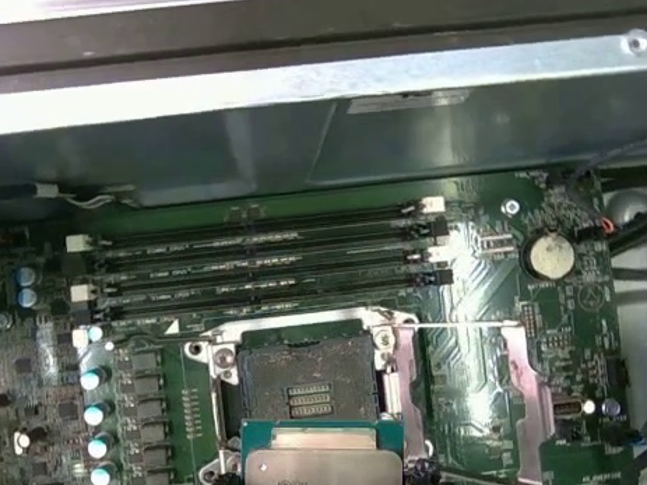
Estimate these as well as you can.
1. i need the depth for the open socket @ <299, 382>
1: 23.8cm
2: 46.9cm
1: 23.8cm
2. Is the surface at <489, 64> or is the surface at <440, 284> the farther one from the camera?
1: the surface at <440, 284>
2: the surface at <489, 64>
1: the surface at <440, 284>
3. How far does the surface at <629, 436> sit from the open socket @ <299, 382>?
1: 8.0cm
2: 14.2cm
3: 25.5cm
2: 14.2cm
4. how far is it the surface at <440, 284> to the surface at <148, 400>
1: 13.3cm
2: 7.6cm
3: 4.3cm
1: 13.3cm
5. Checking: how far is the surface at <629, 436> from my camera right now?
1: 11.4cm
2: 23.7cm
2: 23.7cm
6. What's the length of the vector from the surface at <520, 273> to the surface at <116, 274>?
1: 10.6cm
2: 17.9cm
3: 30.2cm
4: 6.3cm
2: 17.9cm
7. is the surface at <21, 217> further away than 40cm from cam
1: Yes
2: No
2: No
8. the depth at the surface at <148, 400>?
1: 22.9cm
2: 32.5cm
1: 22.9cm
